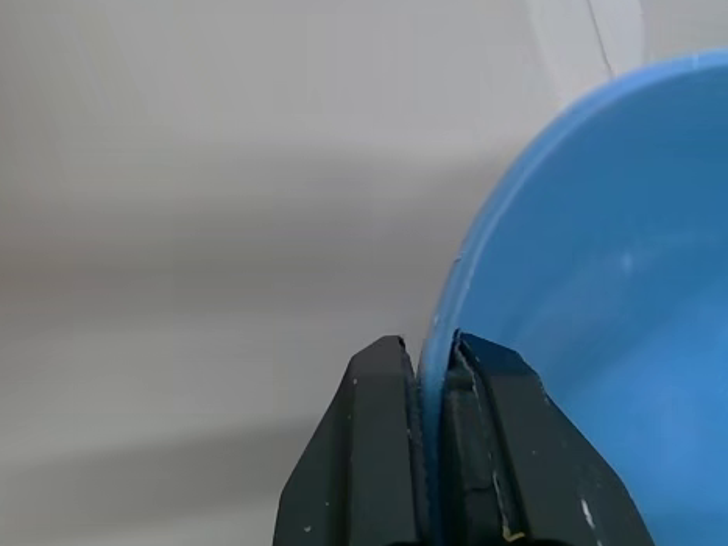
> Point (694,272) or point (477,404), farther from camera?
point (694,272)
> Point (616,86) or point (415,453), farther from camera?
point (616,86)
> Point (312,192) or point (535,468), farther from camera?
point (312,192)
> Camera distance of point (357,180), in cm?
about 15.3cm
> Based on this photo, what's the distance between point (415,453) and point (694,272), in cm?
about 9.6cm
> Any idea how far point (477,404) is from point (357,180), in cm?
about 9.0cm
